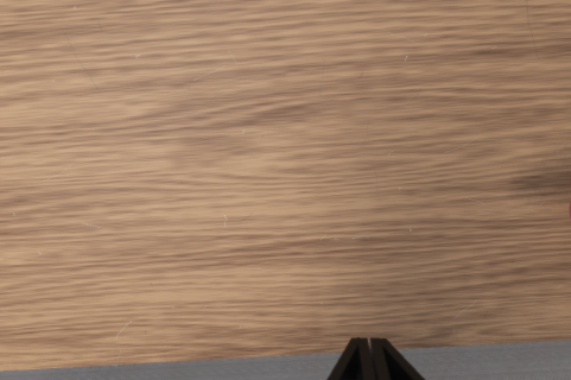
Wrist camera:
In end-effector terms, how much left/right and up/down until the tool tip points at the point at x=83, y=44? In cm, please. left 11.9 / up 7.8
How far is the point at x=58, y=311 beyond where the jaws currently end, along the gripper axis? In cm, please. 10.6
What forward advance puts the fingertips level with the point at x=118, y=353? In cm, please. 10.8
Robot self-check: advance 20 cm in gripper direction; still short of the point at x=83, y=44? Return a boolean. False
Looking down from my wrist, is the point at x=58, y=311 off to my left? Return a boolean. True
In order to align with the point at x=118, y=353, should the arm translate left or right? left
